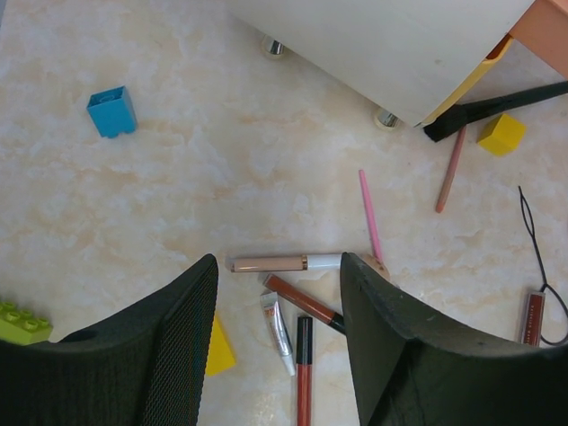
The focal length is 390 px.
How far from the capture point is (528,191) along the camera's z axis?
367mm

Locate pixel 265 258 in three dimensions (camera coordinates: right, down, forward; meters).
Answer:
(-0.017, 0.040, 0.344)

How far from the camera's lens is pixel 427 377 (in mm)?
61

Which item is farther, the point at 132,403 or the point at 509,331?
the point at 509,331

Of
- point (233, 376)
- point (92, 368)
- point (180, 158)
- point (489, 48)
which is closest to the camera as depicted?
point (92, 368)

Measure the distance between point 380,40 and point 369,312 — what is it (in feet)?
0.551

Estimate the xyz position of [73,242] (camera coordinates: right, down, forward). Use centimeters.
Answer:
(-18.6, 2.6, 33.8)

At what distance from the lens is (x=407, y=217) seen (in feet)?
1.172

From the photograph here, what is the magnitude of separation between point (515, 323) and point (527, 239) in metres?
0.078

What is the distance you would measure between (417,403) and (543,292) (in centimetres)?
35.5

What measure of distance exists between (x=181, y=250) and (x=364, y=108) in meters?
0.215

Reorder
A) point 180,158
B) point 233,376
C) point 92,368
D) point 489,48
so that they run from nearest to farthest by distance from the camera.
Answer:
point 92,368 → point 489,48 → point 233,376 → point 180,158

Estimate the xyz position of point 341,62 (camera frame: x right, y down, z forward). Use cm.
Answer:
(3.6, -9.3, 24.1)

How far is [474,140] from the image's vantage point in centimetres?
37.0

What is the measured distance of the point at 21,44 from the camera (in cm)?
35.8

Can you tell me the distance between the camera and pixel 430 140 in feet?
1.208

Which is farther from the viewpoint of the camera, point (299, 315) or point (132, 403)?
point (299, 315)

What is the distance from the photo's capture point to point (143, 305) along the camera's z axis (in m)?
0.091

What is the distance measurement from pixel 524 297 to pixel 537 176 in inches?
4.51

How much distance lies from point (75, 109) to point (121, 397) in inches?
14.20

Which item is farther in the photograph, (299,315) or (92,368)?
(299,315)

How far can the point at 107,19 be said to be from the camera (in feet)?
1.201

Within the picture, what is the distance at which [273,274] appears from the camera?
0.340 m
